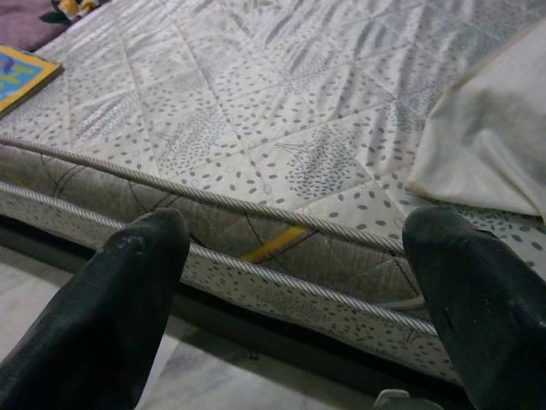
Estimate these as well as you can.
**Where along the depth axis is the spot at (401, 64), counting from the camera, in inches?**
18.1 in.

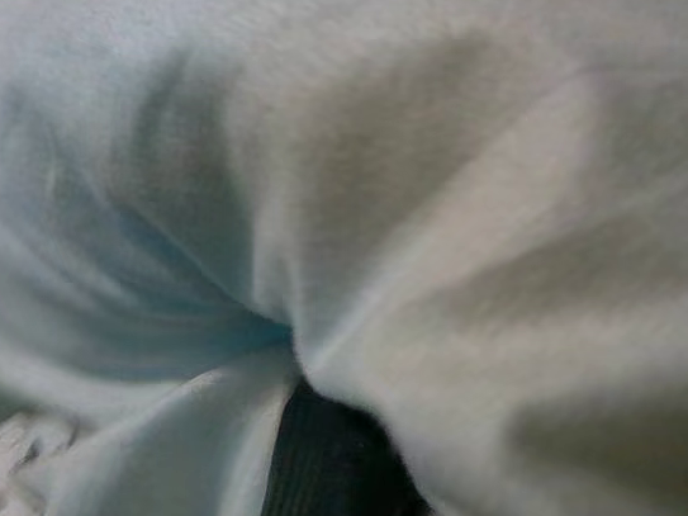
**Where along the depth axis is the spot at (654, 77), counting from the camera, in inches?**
2.5 in.

